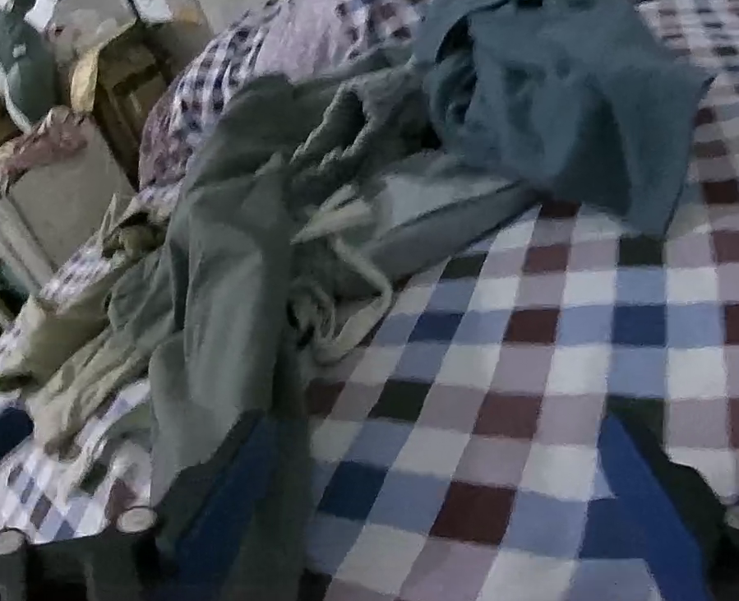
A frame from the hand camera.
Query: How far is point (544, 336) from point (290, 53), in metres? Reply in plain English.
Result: The straight-line distance between point (544, 336) and point (290, 53) is 0.755 metres.
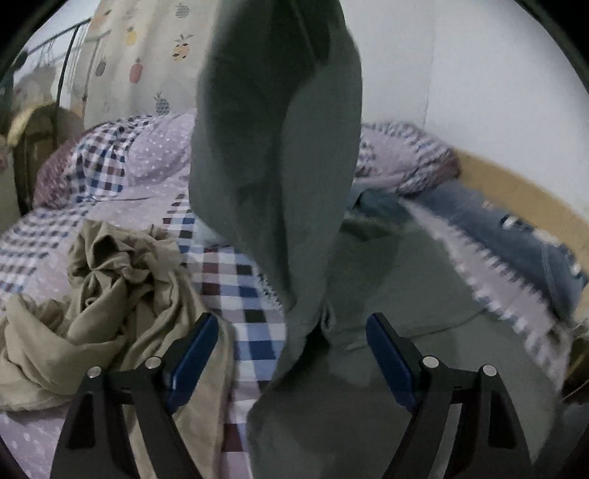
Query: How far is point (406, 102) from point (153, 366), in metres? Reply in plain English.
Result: The straight-line distance between point (406, 102) and point (153, 366) is 1.694 metres.
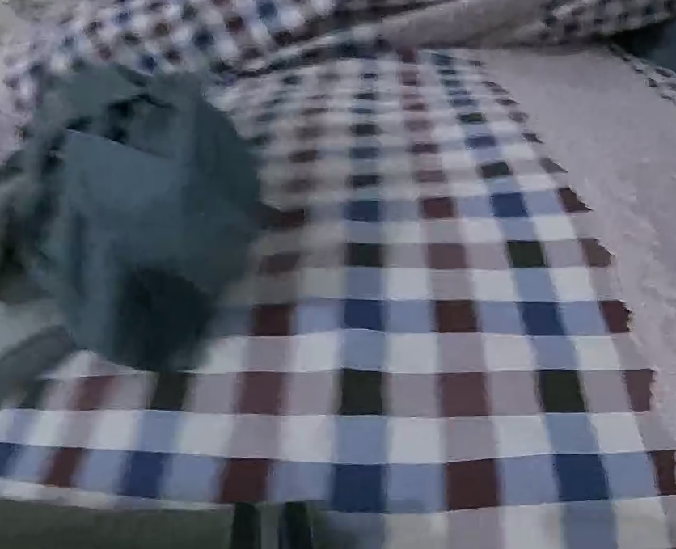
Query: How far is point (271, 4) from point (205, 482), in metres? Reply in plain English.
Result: The straight-line distance between point (271, 4) and point (205, 482) is 0.602 metres.
